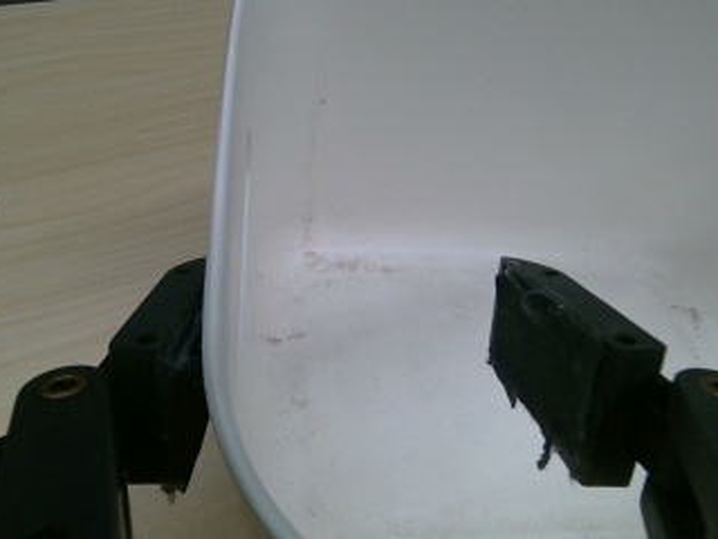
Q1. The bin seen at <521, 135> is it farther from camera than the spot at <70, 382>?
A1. yes

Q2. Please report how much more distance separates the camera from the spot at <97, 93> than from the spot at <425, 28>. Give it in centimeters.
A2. The spot at <97, 93> is farther by 10.9 cm.

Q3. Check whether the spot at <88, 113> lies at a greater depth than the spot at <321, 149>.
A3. yes

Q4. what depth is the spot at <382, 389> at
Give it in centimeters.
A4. I'd estimate 21.8 cm.

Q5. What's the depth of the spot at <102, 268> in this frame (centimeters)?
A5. Somewhere near 23.3 cm.

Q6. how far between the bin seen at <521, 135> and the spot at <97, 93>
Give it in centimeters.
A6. 26.8 cm

